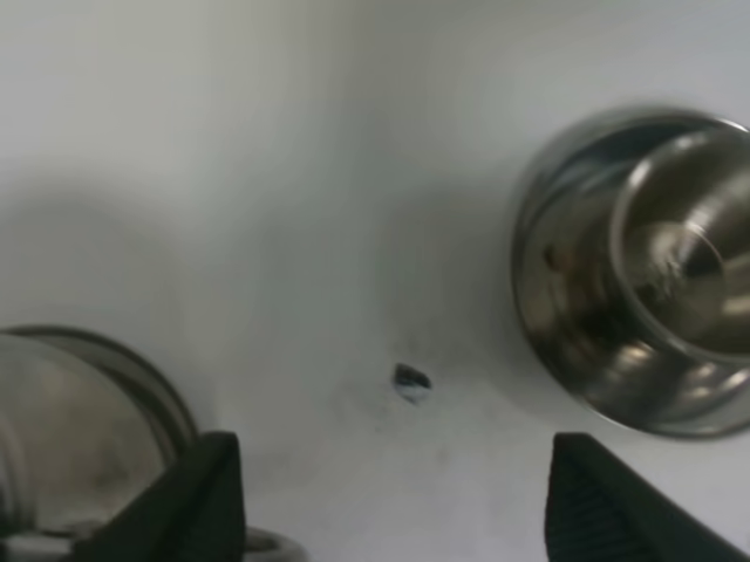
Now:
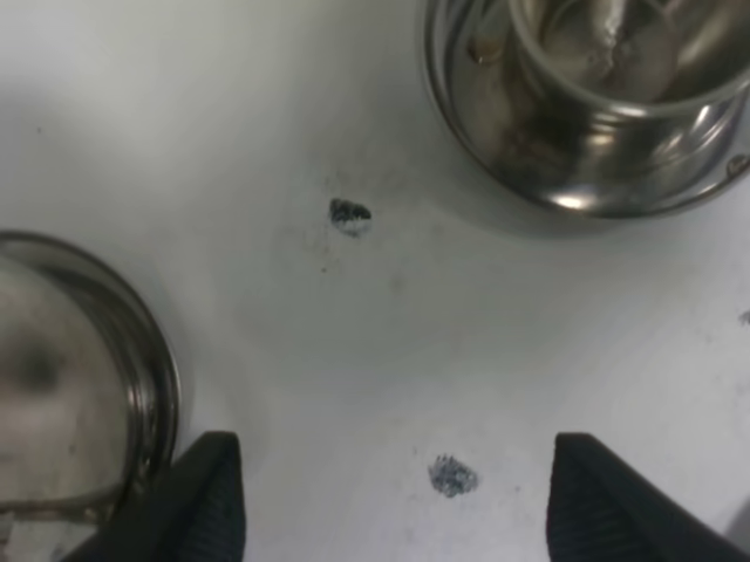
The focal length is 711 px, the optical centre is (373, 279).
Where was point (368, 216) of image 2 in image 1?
[428, 385]
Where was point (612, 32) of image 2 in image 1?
[676, 266]
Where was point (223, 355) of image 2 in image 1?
[265, 496]
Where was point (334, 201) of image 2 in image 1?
[399, 366]
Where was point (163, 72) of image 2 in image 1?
[259, 215]
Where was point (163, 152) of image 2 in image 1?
[245, 289]
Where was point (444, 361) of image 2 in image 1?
[479, 541]
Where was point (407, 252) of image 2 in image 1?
[458, 427]
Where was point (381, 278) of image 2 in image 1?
[431, 447]
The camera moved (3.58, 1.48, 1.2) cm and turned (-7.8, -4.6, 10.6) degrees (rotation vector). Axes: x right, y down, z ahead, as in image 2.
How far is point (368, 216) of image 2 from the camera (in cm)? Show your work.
Same point in image 1: (428, 385)
Lens distortion: small
Corrected for the turn = (428, 385) rotated by (7.8, 4.6, -10.6) degrees = (495, 271)
Shift in x = 495 − 368 = 127 px
Pixels from centre = 495 − 373 = 122 px
Depth = (focal length × move right − pixels from centre × move ahead) ÷ shift = (711 × 3.58 − 122 × 1.2) ÷ 127 = (2545.38 − 146.4) ÷ 127 = 2398.98 ÷ 127 = 18.9 cm
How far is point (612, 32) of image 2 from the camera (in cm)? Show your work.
Same point in image 1: (676, 266)
Lens distortion: small
Corrected for the turn = (676, 266) rotated by (7.8, 4.6, -10.6) degrees = (735, 102)
Shift in x = 735 − 612 = 123 px
Pixels from centre = 735 − 373 = 362 px
Depth = (focal length × move right − pixels from centre × move ahead) ÷ shift = (711 × 3.58 − 362 × 1.2) ÷ 123 = (2545.38 − 434.4) ÷ 123 = 2110.98 ÷ 123 = 17.2 cm
